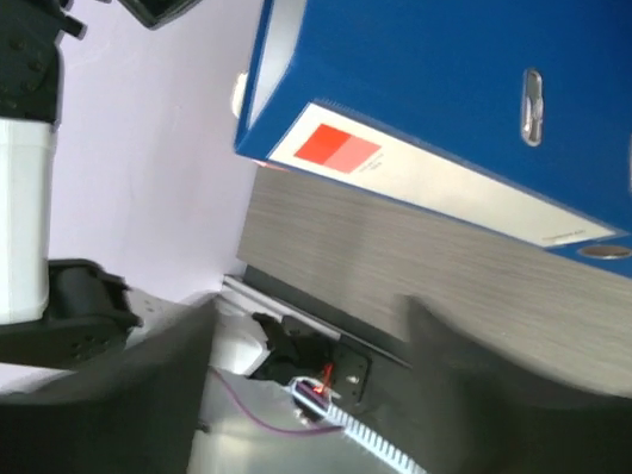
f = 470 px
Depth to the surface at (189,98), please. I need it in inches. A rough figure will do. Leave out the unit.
32
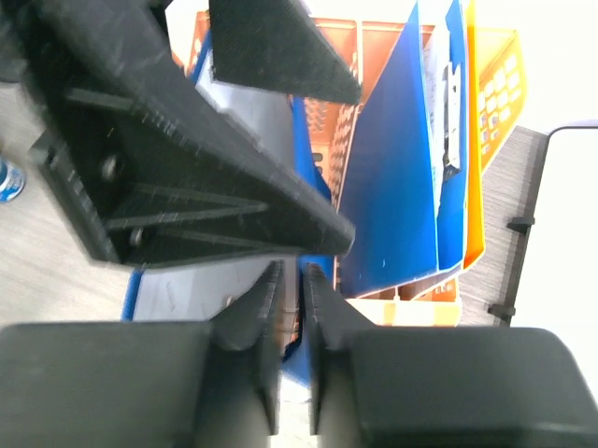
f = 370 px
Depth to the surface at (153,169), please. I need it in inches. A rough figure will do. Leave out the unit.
4
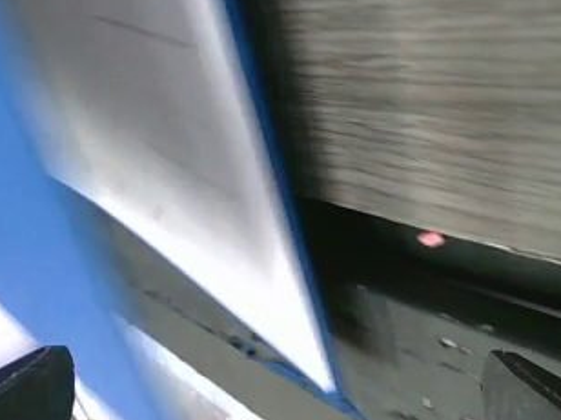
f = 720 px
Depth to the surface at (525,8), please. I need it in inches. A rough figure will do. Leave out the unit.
5
